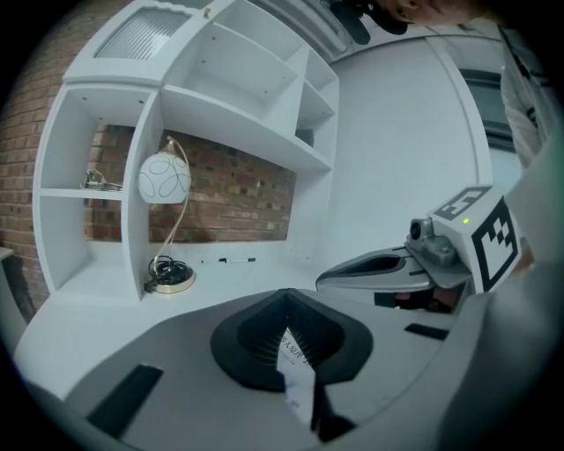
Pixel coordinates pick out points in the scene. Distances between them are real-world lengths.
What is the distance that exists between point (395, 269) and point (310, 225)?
24.03 inches

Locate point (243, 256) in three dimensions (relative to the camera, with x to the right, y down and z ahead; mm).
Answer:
(-195, 156, 616)

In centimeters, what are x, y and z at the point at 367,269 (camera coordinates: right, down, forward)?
(9.5, 5.2, 13.7)

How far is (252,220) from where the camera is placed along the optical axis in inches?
28.03

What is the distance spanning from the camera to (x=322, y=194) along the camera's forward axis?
0.652 meters

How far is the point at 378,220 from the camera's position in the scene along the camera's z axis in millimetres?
466

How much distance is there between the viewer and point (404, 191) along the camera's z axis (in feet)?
1.343

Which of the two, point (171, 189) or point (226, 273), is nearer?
point (171, 189)

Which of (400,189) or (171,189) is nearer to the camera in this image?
(171,189)

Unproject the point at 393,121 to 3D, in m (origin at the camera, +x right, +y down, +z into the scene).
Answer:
(0.517, -0.486, 0.435)

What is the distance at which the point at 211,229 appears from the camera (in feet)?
1.898

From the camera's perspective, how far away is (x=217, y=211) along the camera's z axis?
58.3 centimetres

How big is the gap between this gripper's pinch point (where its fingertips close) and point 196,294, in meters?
0.354

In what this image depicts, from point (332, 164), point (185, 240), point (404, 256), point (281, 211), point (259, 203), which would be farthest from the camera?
point (281, 211)

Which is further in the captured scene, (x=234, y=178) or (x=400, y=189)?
(x=234, y=178)

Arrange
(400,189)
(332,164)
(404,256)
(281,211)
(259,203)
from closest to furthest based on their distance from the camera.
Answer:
(404,256) → (400,189) → (332,164) → (259,203) → (281,211)

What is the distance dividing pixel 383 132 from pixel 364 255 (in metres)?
0.695

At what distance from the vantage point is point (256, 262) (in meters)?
0.603

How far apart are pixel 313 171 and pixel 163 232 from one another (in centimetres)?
77.2

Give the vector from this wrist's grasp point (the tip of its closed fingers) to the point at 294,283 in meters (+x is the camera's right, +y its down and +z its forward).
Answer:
(0.030, 0.165, 0.359)

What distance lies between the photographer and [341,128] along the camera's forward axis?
60.2 centimetres

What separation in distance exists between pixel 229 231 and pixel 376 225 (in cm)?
66.0

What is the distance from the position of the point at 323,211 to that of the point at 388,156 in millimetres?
399

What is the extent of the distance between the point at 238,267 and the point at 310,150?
1.830ft

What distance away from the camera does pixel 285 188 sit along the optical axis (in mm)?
820

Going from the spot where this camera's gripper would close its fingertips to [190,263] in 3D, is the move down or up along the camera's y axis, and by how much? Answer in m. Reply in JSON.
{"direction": "down", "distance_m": 0.105}

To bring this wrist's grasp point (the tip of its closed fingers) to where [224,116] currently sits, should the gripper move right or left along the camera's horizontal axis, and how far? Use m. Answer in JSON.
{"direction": "left", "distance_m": 0.176}
